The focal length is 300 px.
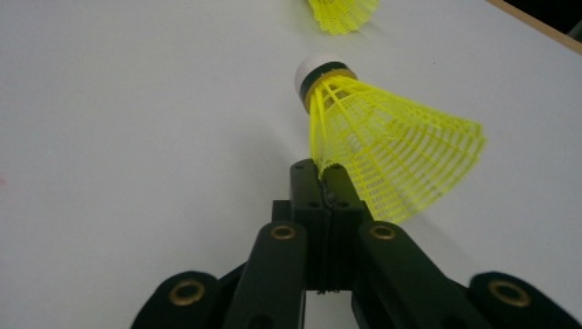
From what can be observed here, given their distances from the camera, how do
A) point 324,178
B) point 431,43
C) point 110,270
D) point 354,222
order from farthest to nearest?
point 431,43 → point 110,270 → point 324,178 → point 354,222

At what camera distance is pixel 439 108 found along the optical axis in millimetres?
223

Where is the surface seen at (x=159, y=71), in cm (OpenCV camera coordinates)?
(-8.7, -6.1, 19.7)

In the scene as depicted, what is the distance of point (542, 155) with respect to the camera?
21.1cm

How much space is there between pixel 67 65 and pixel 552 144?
1.120 feet

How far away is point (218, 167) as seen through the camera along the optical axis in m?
0.162

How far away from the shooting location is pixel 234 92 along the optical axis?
0.646 feet

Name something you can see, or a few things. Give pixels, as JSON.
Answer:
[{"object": "yellow shuttlecock", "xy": [385, 147]}]

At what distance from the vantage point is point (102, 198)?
14.2cm

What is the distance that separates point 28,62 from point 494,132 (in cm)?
31.7

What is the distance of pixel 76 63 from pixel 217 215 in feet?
0.469

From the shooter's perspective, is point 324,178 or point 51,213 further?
point 51,213

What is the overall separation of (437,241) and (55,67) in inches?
9.73

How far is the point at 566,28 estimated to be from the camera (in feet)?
4.119

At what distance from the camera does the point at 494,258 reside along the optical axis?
15.6 cm

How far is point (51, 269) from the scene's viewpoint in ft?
0.399

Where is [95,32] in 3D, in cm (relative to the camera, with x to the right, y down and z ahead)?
(-13.9, -9.4, 21.0)

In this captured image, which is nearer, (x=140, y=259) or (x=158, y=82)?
(x=140, y=259)
